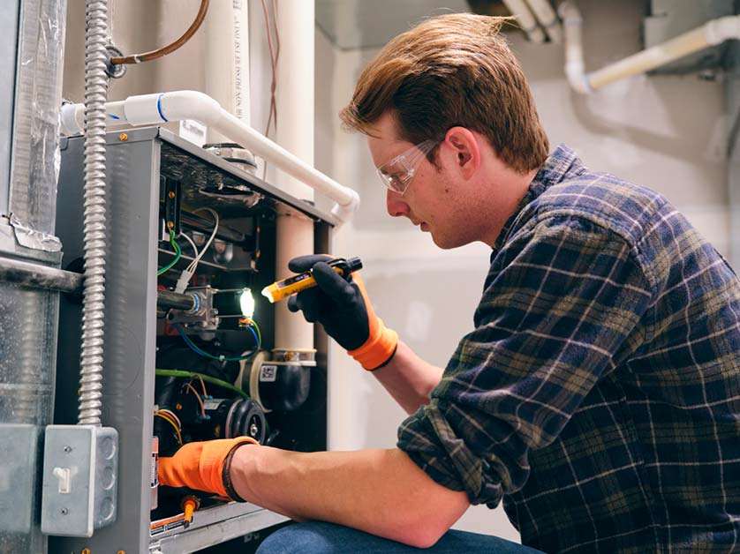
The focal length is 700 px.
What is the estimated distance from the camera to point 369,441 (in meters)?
2.32

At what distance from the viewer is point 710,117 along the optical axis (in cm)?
220

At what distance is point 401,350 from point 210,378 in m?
0.38

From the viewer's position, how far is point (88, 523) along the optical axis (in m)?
0.79

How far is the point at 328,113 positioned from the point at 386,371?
49.8 inches

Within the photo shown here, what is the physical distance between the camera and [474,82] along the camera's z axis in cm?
102

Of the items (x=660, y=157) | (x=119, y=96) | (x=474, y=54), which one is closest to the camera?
(x=474, y=54)

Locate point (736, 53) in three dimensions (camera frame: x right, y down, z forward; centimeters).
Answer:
(105, -64, 201)

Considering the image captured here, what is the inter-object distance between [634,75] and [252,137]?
1619 mm

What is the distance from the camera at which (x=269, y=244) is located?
1.42 meters

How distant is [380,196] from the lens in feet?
7.95

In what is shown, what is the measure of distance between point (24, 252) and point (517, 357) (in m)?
0.57

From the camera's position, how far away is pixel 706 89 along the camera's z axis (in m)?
2.22

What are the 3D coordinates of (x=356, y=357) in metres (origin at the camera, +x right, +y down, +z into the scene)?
(-0.03, 0.16, 1.35)

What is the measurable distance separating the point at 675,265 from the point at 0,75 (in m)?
0.81

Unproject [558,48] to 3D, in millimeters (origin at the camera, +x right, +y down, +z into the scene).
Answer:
(635, -771, 2359)

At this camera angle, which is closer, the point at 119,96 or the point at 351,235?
the point at 119,96

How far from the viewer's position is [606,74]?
2.18m

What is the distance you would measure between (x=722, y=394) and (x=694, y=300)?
0.39 ft

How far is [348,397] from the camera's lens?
2.35 metres

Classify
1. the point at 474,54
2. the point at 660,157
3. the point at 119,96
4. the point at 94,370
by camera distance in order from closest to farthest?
1. the point at 94,370
2. the point at 474,54
3. the point at 119,96
4. the point at 660,157

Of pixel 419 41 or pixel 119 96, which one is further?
pixel 119 96
